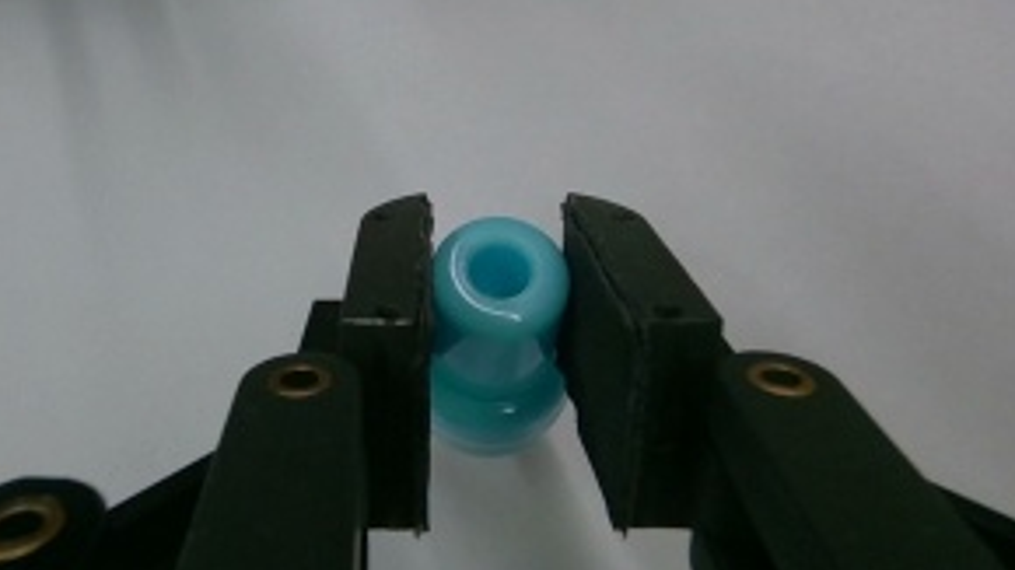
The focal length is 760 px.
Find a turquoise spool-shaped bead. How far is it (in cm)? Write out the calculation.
Position in the image: (498, 260)
Edges: (496, 453), (503, 219)
Size in the image = sqrt((503 - 496)^2 + (453 - 219)^2) = 234 px
Actual size: about 3.0 cm
Depth = focal length * actual size / size in the image = 760 * 3.0 / 234 = 9.7 cm
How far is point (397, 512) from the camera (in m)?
0.08
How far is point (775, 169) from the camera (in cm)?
16.7
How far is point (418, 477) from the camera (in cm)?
7.9
